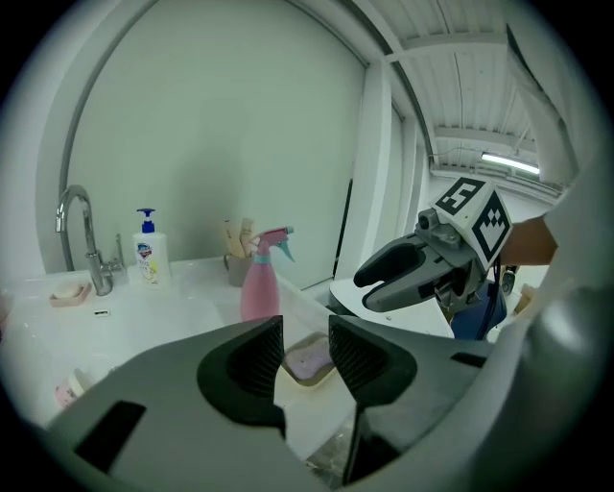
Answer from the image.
The spot at (292, 183): more than 30 centimeters from the lens or not? (Y/N)
Y
dist the spot at (227, 275) to the spot at (292, 183)? In cm, please. No need to be exact.
54 centimeters
The spot at (196, 264) — depth? In cm, please. No need to be exact.
39 centimeters
Which is further into the scene, the spot at (181, 212) or the spot at (291, 332)?
The spot at (181, 212)
In the actual world, the spot at (181, 212) is how far from the spot at (196, 264)? In cm, please. No need to be exact.
22 centimeters
The spot at (227, 275) and the spot at (370, 263): which is further from the camera?
The spot at (227, 275)
camera to the spot at (363, 199) distance pls
In cm, please. No need to be exact.
109 centimeters
I'd like to know the distance between the spot at (363, 199) and the spot at (370, 263). In cm, please. No need to be exact.
105 centimeters
